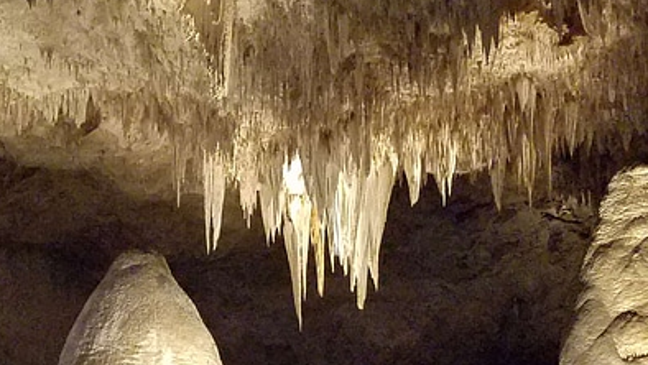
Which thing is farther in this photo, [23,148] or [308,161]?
[23,148]

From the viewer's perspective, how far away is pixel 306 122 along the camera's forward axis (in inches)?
512

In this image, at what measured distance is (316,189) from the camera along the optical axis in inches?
529

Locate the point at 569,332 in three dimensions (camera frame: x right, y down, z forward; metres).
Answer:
(2.70, 1.66, 12.16)

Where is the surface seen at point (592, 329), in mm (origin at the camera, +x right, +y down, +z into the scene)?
(2886, 1593, 11916)

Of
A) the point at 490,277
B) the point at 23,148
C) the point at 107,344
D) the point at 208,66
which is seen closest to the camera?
the point at 107,344

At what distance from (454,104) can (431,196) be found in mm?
6442

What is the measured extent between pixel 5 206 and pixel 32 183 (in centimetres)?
93

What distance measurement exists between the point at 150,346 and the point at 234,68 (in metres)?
5.60

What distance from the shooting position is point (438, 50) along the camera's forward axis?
39.0ft

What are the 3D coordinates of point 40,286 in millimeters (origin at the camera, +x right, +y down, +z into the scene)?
(-5167, 1895, 19593)

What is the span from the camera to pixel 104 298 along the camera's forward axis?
7.10 metres

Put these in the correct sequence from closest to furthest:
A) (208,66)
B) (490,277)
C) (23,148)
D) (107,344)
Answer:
(107,344) < (208,66) < (23,148) < (490,277)

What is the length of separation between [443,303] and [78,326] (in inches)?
572

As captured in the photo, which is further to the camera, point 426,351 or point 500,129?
point 426,351

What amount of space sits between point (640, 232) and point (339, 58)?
12.5 ft

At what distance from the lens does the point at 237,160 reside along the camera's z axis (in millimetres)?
14154

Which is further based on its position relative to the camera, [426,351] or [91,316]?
[426,351]

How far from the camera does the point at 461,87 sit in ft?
42.6

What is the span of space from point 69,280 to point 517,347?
28.0ft

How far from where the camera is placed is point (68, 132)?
15.3 m

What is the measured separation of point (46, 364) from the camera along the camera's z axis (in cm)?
1949

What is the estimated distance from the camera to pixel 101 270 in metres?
20.5
